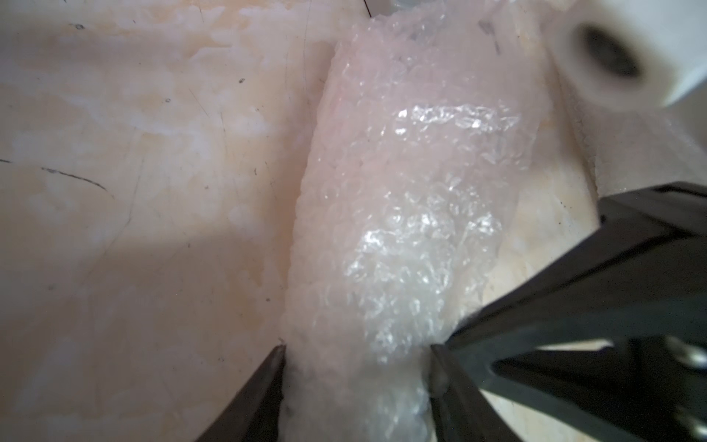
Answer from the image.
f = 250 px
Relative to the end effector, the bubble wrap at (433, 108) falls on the right.
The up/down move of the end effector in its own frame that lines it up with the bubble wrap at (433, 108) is 0.08 metres up.
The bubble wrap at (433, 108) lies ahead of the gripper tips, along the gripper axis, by 0.04 metres.
